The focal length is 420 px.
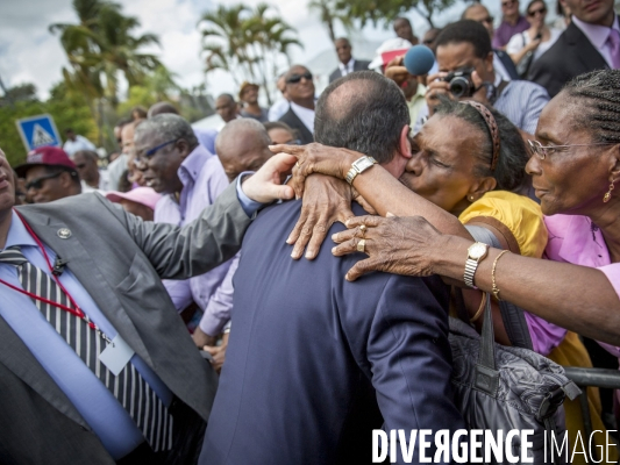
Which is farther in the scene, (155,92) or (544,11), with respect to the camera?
(155,92)

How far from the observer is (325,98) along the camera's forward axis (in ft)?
5.68

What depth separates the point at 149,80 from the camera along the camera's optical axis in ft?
107

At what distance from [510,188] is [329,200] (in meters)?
1.25

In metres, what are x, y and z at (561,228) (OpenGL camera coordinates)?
(1.21, 0.02, -1.96)

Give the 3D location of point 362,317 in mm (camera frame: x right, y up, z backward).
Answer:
(162, -264, -1278)

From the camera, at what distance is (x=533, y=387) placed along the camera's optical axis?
1216 mm

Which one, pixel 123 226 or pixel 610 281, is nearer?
pixel 610 281

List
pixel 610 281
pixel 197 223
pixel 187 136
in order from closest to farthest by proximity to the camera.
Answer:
pixel 610 281
pixel 197 223
pixel 187 136

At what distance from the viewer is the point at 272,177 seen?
2018mm

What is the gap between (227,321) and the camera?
10.2 ft

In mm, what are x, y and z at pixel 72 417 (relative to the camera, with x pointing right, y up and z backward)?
(-1002, -785, -1798)

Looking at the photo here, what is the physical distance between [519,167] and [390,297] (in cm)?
142

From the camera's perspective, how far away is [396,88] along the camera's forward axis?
1696 mm

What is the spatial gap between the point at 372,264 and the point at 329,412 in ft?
1.80

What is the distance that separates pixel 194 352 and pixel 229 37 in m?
31.7

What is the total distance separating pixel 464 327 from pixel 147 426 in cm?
160

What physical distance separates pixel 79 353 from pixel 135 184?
4375 millimetres

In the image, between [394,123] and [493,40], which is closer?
[394,123]

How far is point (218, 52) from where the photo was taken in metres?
29.7

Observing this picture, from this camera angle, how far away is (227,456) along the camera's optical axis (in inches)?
62.2

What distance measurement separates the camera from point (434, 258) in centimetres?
139

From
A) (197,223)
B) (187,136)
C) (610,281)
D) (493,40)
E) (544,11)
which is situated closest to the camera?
(610,281)
